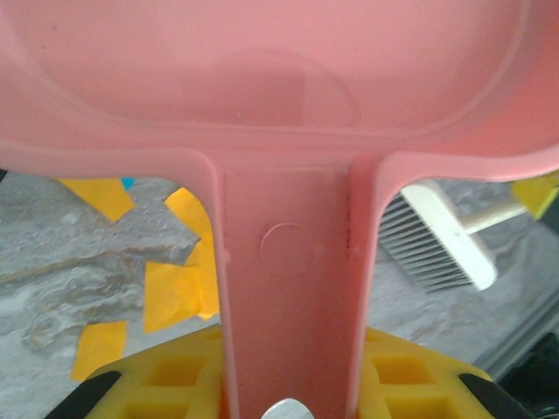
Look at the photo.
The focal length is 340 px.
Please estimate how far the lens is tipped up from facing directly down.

28°

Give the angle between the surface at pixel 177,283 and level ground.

1°

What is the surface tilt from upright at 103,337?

90°

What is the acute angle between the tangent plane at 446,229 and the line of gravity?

33°

